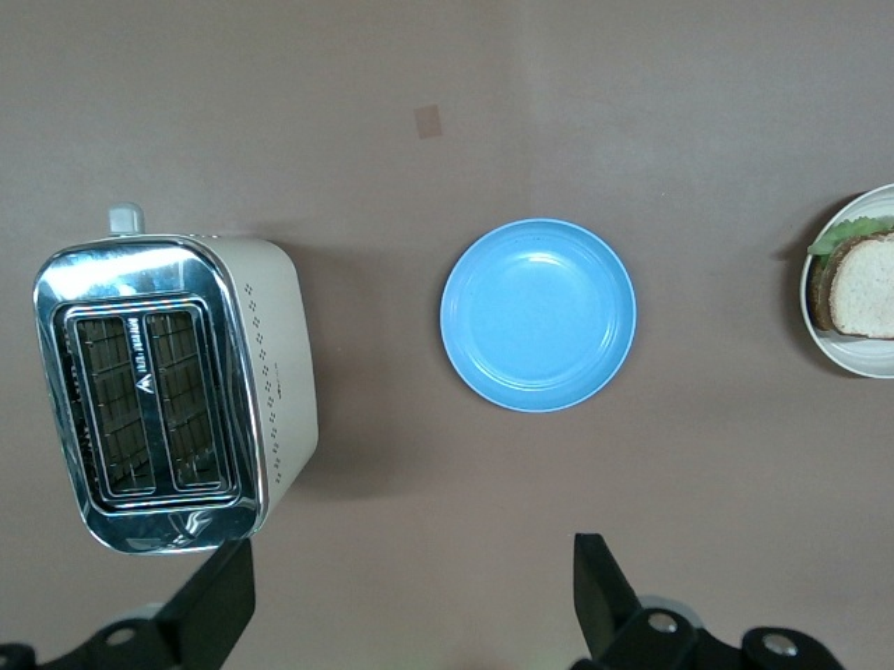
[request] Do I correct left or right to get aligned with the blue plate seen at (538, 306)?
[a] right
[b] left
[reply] a
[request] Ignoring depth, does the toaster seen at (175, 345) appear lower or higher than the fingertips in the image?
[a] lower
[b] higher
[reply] b
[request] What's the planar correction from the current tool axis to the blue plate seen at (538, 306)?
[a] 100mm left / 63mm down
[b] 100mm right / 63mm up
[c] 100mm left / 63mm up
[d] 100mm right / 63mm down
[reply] b
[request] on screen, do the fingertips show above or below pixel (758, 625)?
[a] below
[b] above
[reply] b
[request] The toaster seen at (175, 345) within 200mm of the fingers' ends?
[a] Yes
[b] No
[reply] b
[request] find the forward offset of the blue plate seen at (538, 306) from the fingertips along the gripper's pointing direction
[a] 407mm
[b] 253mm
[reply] a
